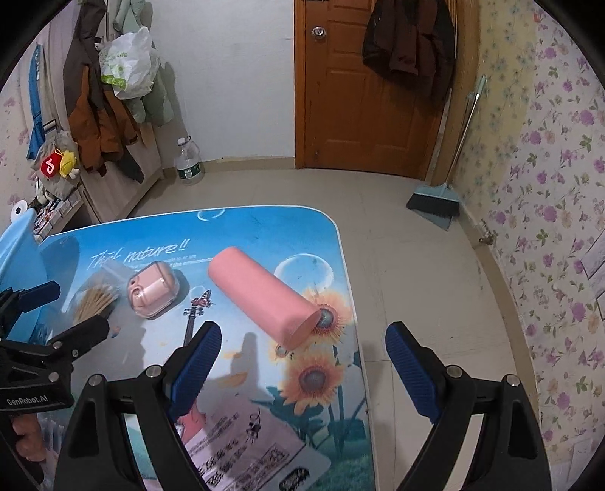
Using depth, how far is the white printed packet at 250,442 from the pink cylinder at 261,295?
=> Around 9.7 centimetres.
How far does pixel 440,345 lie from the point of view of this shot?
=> 68.5 centimetres.
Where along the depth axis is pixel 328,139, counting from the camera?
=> Its depth is about 127.8 centimetres.
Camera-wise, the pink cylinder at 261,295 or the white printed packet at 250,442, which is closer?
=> The white printed packet is nearer the lens.
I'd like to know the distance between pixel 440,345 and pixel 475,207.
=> Somewhere around 78.3 centimetres.
